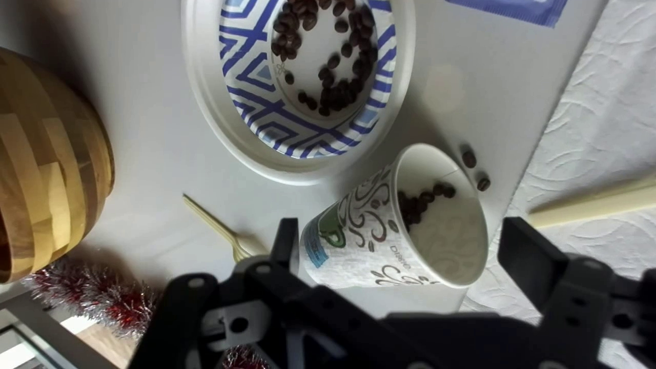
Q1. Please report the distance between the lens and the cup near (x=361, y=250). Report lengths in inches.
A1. 9.2 inches.

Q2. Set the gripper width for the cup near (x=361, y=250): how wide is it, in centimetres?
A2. 7.7 centimetres.

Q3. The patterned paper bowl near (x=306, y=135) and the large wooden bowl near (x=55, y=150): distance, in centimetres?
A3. 30.9 centimetres.

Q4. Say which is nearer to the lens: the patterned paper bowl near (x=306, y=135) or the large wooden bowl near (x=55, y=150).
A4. The patterned paper bowl.

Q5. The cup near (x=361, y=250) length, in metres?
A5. 0.115 metres.

